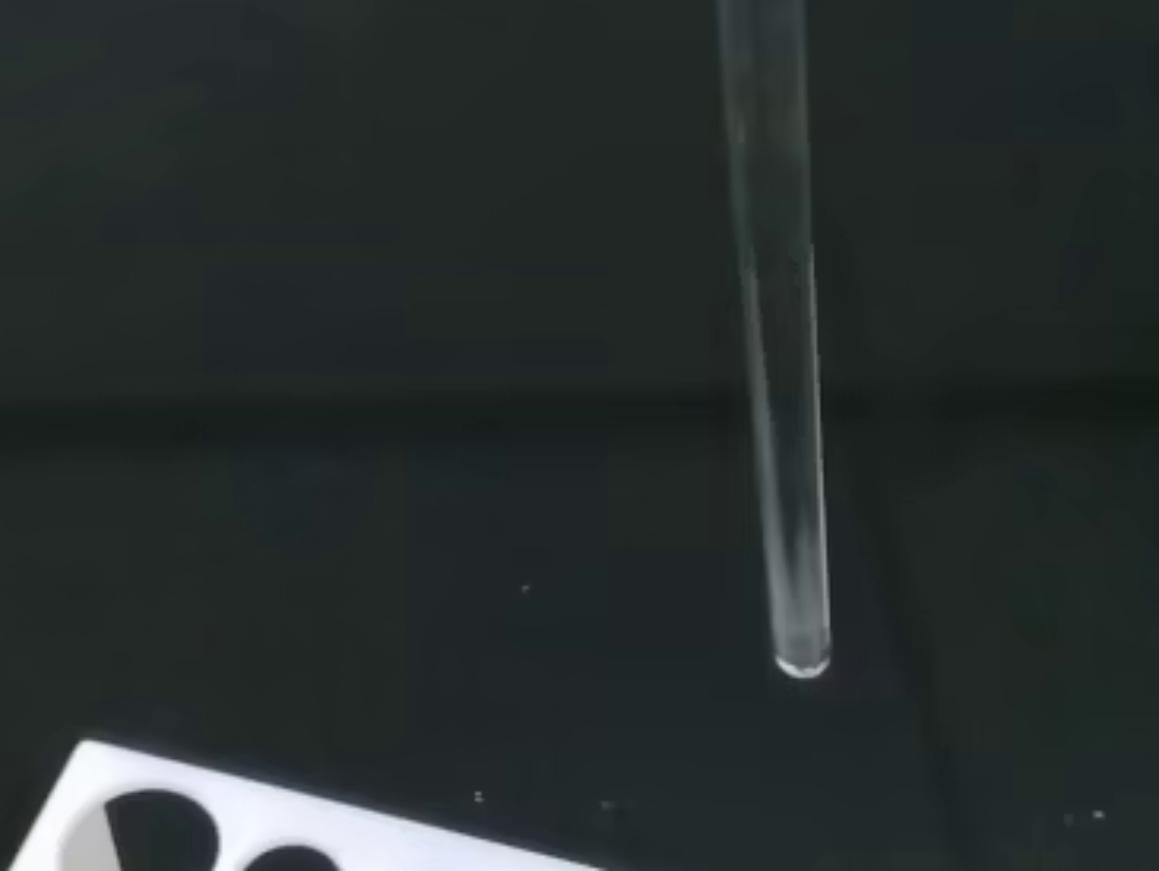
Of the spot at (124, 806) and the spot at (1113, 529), the spot at (1113, 529) is lower.
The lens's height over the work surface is 41.9 centimetres.
